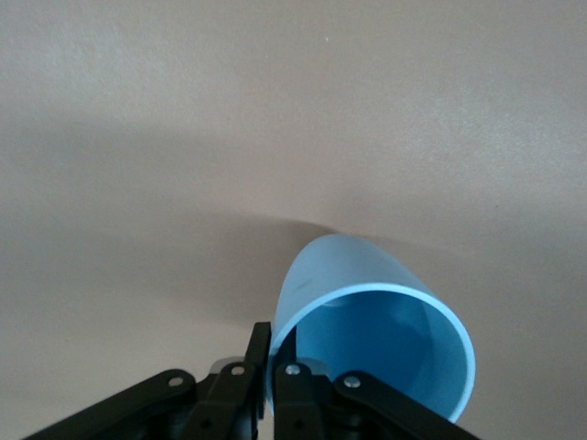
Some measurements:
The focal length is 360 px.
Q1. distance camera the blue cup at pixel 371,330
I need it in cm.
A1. Depth: 21.0 cm.

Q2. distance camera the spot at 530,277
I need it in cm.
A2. 23.7 cm.

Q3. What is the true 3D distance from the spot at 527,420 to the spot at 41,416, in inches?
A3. About 14.5 in apart.

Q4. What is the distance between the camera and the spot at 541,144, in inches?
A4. 8.6 in.

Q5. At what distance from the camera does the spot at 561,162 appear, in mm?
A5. 220 mm or so.

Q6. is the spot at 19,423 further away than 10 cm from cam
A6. Yes.

